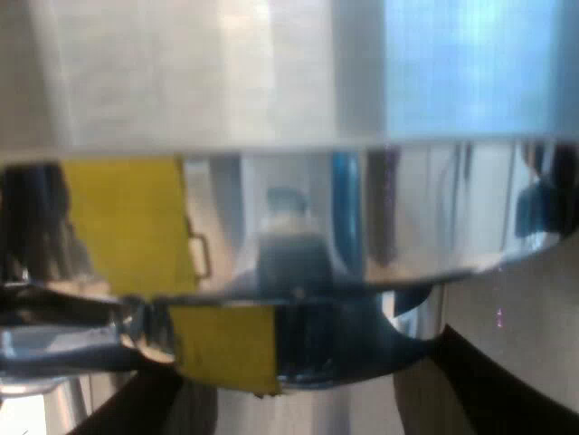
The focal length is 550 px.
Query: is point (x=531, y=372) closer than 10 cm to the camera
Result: No
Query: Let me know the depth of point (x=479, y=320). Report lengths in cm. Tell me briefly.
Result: It's about 16.2 cm away.
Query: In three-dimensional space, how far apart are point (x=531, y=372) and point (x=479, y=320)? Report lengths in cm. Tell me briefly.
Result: The distance is about 2.1 cm.
